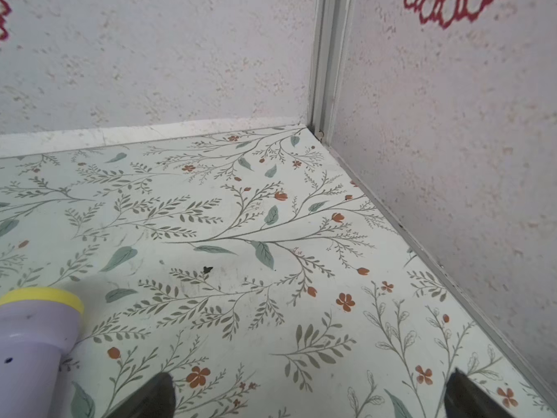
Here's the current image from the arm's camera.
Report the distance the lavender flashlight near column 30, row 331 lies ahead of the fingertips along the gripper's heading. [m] 0.062 m
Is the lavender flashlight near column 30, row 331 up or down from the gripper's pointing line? Down
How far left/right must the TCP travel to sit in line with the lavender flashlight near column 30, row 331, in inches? Left: 6.8 in
